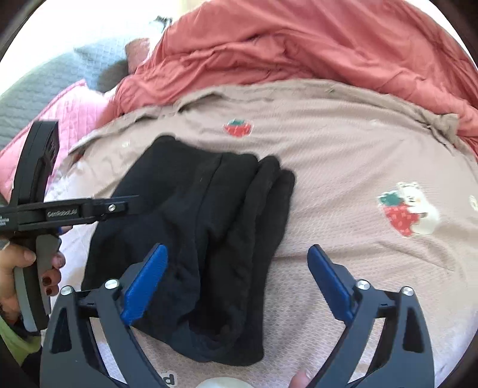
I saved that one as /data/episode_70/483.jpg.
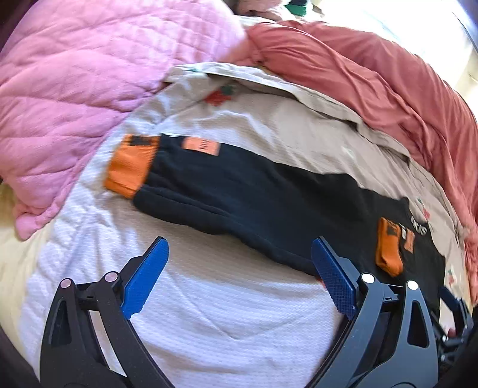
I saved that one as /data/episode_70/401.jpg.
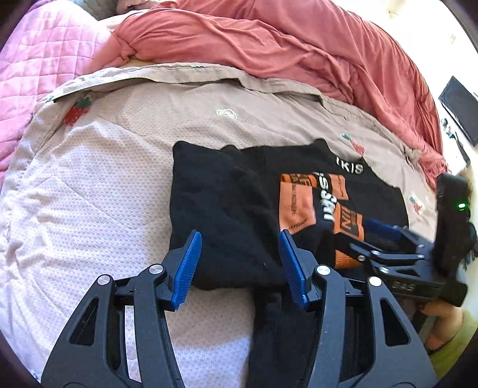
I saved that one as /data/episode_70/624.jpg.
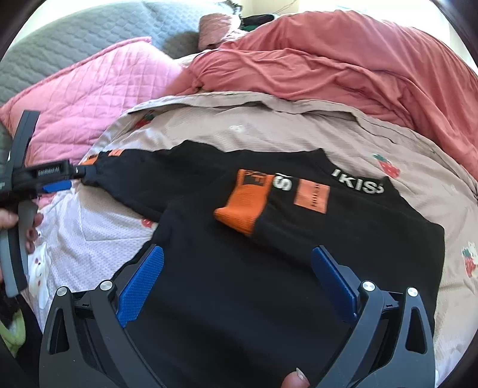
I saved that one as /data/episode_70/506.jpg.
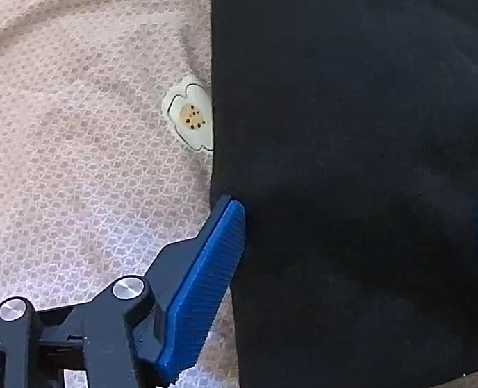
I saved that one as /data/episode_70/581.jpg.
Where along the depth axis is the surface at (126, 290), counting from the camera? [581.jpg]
Its depth is about 8.6 cm.
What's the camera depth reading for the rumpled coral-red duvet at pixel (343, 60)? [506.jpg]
Looks like 32.4 cm.
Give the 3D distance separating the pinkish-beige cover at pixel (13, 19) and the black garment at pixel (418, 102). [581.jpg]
Looks like 20.9 cm.
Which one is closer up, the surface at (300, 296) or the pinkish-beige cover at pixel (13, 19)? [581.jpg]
The surface at (300, 296).
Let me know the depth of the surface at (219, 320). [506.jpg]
Somewhere near 13.1 cm.
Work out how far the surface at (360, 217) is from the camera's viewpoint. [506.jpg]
Roughly 19.3 cm.
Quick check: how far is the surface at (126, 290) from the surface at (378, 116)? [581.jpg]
About 8.0 cm.
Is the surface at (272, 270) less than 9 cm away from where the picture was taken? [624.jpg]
no
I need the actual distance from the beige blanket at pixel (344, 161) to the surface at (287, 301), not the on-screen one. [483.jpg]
19.7 cm or so.
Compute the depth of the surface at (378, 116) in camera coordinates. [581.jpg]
11.3 cm, roughly.
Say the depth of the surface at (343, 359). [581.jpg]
About 11.5 cm.
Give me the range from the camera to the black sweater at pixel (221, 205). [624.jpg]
Around 16.6 cm.
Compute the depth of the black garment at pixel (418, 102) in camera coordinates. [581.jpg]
The camera is 11.2 cm from the black garment at pixel (418, 102).
